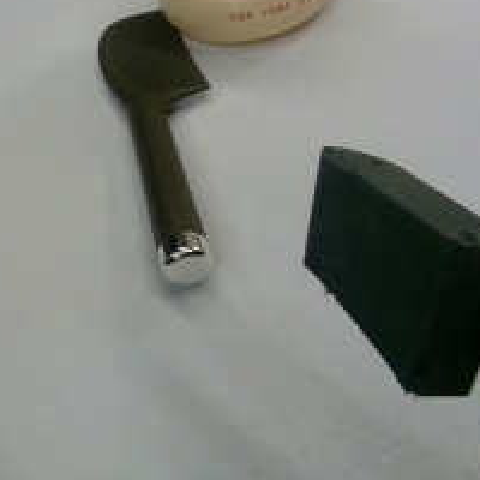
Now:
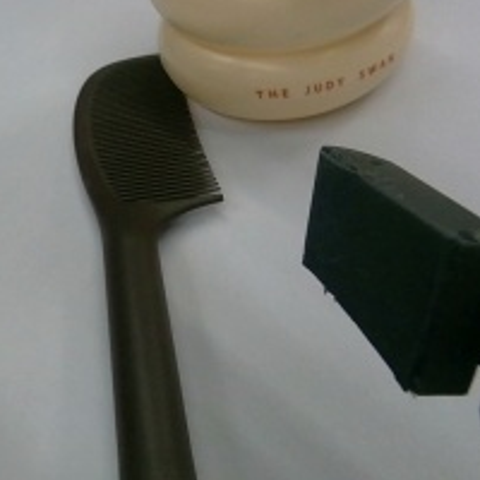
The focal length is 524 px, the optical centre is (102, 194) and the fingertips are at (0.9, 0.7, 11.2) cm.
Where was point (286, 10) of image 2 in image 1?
out of view
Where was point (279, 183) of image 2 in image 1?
[250, 78]
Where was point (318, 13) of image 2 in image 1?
out of view
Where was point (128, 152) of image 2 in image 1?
[141, 66]
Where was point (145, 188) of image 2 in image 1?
[154, 83]
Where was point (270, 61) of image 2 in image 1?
out of view
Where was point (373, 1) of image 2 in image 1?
out of view
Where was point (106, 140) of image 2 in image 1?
[124, 61]
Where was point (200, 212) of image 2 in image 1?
[195, 98]
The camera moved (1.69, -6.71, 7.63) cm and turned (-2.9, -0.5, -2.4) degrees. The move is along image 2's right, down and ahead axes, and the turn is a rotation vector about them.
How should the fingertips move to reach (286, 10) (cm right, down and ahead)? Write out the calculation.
Same point in image 1: out of view, so can't triangulate
Depth by eye ≈ 17.2 cm
Right of the camera = (x - centre x) * depth / focal length = (286 - 102) * 17.2 / 524 = 6.0 cm
Down from the camera = (y - centre y) * depth / focal length = (10 - 194) * 17.2 / 524 = -6.0 cm
From the fingertips = (right, down, depth) - fingertips = (6.0, -6.0, 17.2) - (0.9, 0.7, 11.2) = (5.1, -6.7, 6.0) cm
Is that point where the fingertips would close? no
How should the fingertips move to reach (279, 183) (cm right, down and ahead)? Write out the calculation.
Same point in image 1: (250, 78)
Lens distortion: small
With the camera's turn undone = (250, 78) rotated by (2.9, 0.5, 2.4) degrees = (262, 56)
Parallax in y = 56 - 183 = -127 px
Pixels from centre = 56 - 194 = -138 px
Depth = (focal length * move down - pixels from centre * move ahead) / parallax = (524 * (-6.71) - (-138) * 7.63) / (-127) = (-3516.04 - (-1052.94)) / (-127) = -2463.1 / (-127) = 19.4 cm
Right of the camera = (x - centre x) * depth / focal length = (279 - 102) * 19.4 / 524 = 6.6 cm
Down from the camera = (y - centre y) * depth / focal length = (183 - 194) * 19.4 / 524 = -0.4 cm
From the fingertips = (right, down, depth) - fingertips = (6.6, -0.4, 19.4) - (0.9, 0.7, 11.2) = (5.7, -1.1, 8.2) cm
Is that point where the fingertips would close? no
